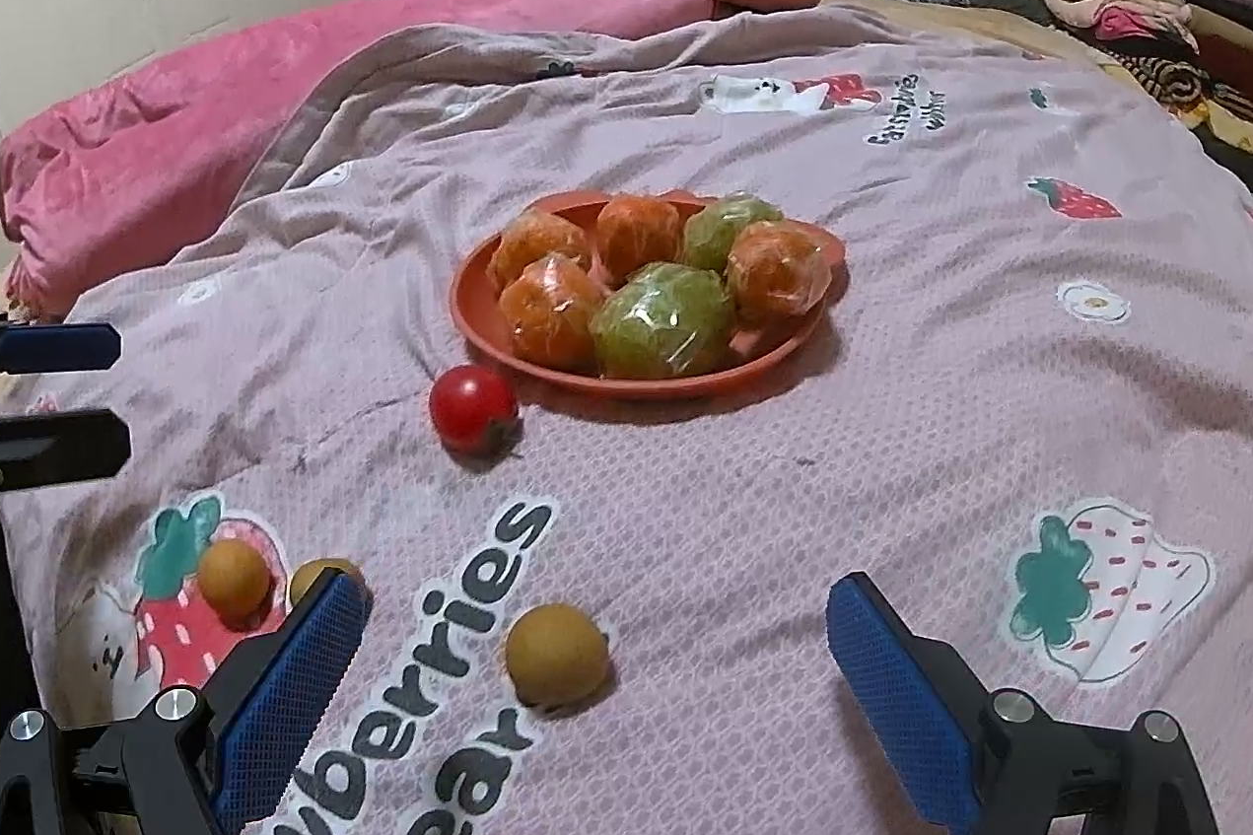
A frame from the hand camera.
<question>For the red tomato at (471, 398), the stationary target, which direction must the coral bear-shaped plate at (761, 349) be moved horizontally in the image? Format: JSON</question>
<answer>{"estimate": "left"}</answer>
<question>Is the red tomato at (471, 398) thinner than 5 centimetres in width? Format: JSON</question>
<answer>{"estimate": true}</answer>
